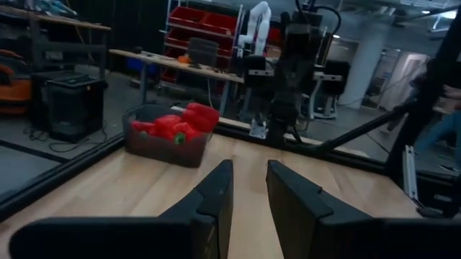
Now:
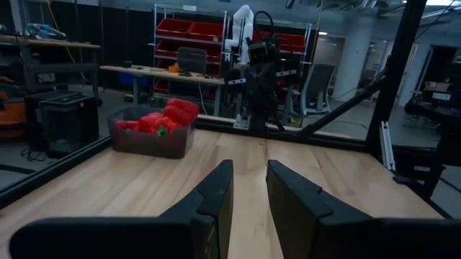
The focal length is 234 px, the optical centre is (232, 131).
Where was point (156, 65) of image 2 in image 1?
[165, 54]
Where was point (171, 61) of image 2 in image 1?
[181, 51]
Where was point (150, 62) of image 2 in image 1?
[159, 50]
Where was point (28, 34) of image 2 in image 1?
[39, 9]
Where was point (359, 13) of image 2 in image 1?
[375, 19]
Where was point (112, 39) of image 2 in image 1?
[123, 23]
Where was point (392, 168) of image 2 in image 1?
[415, 197]
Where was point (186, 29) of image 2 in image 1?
[199, 20]
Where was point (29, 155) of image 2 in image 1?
[32, 134]
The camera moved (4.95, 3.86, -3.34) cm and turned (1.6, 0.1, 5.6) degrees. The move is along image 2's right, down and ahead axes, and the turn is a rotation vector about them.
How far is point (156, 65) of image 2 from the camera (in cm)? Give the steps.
Same point in image 1: (165, 54)
Lens distortion: small
With the camera's turn undone = (165, 54) rotated by (-1.6, -0.1, -5.6) degrees = (158, 68)
Disparity in y = 68 - 65 = 3 px, too small to triangulate
Depth: about 351.3 cm
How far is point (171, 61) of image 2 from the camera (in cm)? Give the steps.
Same point in image 1: (181, 51)
Lens distortion: small
With the camera's turn undone = (181, 51) rotated by (-1.6, -0.1, -5.6) degrees = (174, 64)
Disparity in x = 174 - 171 = 3 px, too small to triangulate
Depth: about 348.8 cm
